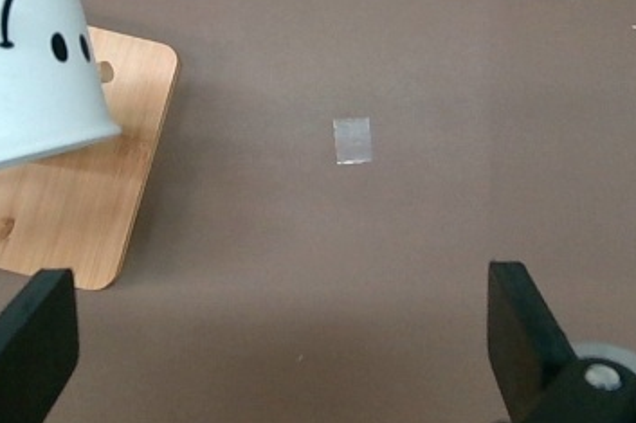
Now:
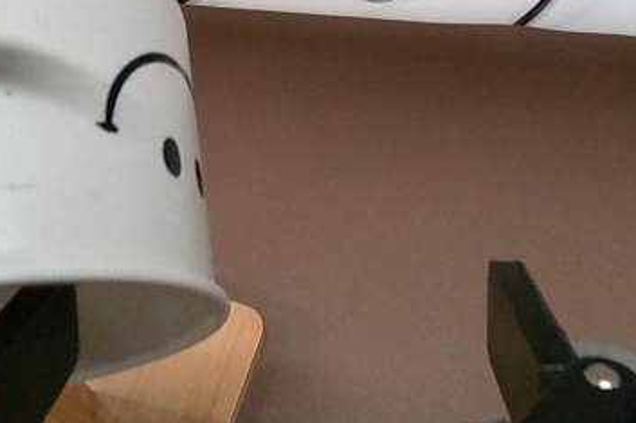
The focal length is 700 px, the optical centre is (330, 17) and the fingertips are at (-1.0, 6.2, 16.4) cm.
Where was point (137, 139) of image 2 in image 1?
[30, 46]
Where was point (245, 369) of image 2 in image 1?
[166, 91]
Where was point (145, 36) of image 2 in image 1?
out of view
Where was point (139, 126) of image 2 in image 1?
[30, 35]
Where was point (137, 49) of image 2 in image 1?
out of view
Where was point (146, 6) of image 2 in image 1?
out of view
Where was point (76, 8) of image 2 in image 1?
out of view
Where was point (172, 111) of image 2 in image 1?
[55, 9]
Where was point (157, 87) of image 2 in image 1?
out of view
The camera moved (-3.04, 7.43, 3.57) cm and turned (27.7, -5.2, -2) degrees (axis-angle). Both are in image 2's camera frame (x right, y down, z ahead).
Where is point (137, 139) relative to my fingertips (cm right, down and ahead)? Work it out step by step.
Same point in image 1: (30, 46)
Lens distortion: small
Without the rotation = (30, 46) rotated by (-27.7, 5.2, 2) degrees = (59, 402)
Parallax in y = 402 − 139 = 263 px
Pixels from centre = 402 − 17 = 385 px
Depth = (focal length × move down − pixels from centre × move ahead) / parallax = (700 × 7.43 − 385 × 3.57) / 263 = (5201 − 1374.45) / 263 = 3826.55 / 263 = 14.5 cm
Right of the camera = (x − centre x) × depth / focal length = (137 − 330) × 14.5 / 700 = -4.0 cm
Down from the camera = (y − centre y) × depth / focal length = (139 − 17) × 14.5 / 700 = 2.5 cm
Offset = (right, down, depth) − fingertips = (-4.0, 2.5, 14.5) − (-1.0, 6.2, 16.4) = (-3.0, -3.7, -1.9) cm
Would closing now pinch that exact spot? no
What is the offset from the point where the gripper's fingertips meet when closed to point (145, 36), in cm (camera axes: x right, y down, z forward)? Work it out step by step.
Same point in image 1: out of view, so can't triangulate
Depth ≈ 16.5 cm
Right of the camera = (x − centre x) × depth / focal length = (145 − 330) × 16.5 / 700 = -4.4 cm
Down from the camera = (y − centre y) × depth / focal length = (36 − 17) × 16.5 / 700 = 0.4 cm
Offset = (right, down, depth) − fingertips = (-4.4, 0.4, 16.5) − (-1.0, 6.2, 16.4) = (-3.4, -5.8, 0.1) cm
Would closing now pinch that exact spot? no
